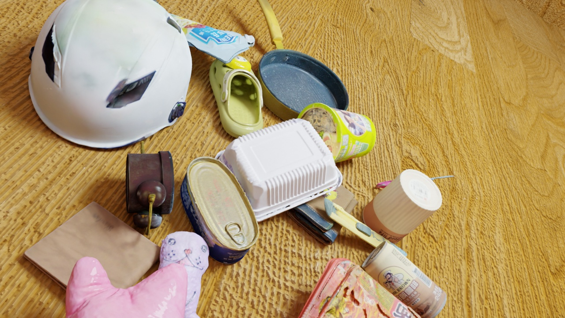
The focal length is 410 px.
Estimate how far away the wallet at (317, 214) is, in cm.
65.1
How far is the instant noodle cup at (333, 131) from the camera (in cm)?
72.3
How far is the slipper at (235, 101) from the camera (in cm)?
71.0
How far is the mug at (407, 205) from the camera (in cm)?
67.2
